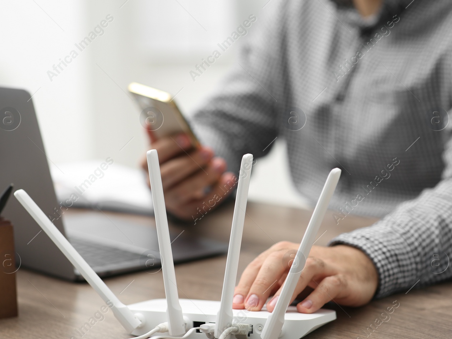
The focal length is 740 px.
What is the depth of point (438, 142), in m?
1.07
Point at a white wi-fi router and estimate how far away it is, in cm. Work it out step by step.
Pixel: (206, 309)
Edge pixels: (16, 197), (334, 312)
Apparent size = sqrt((334 - 16)**2 + (312 - 197)**2) = 338 px
Physical size ~ 27.5 cm
Distance = focal length * physical size / apparent size = 740 * 27.5 / 338 = 60.2 cm
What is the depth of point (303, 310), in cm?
63.1
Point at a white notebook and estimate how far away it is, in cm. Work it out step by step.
Pixel: (102, 186)
Edge pixels: (51, 176), (151, 195)
Apparent size = sqrt((151 - 51)**2 + (195 - 176)**2) = 102 px
Physical size ~ 14.5 cm
Distance = focal length * physical size / apparent size = 740 * 14.5 / 102 = 105.2 cm
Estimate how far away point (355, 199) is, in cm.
115.4
